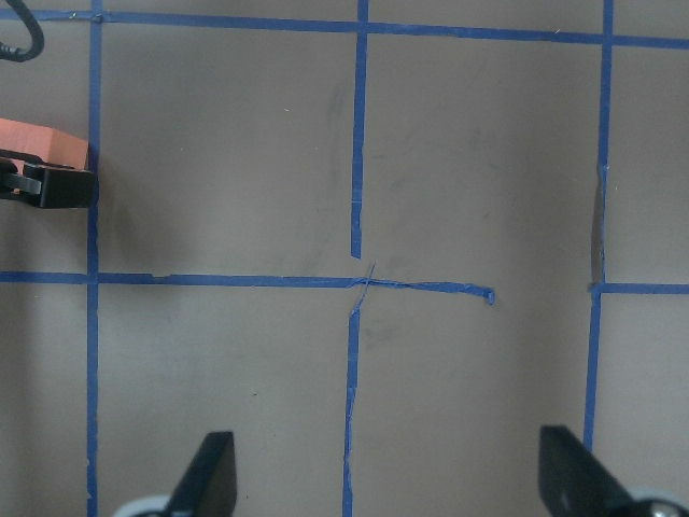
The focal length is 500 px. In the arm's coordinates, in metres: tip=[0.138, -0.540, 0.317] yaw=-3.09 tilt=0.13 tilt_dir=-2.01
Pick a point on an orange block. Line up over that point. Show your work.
Orange block: at (54, 145)
Spot straight below the gripper: (342, 324)
Gap right in the picture ≈ -0.233 m
Gap up in the picture ≈ 0.160 m
Picture right, in the arm's axes = (cos(yaw), sin(yaw)) = (cos(-3.09), sin(-3.09)) = (-0.999, -0.052)
Picture up, in the arm's axes = (-sin(yaw), cos(yaw)) = (0.052, -0.999)
Move = gap right × picture right + gap up × picture up = -0.233 × (-0.999, -0.052) + 0.160 × (0.052, -0.999) = (0.241, -0.148) m
Target = tip + move = (0.138, -0.540) + (0.241, -0.148) = (0.379, -0.688) m
Distance to move = √(0.241² + (-0.148)²) = 0.283 m
Lined up before the move (within 0.02 m)? 0.283 ≥ 0.02, so no
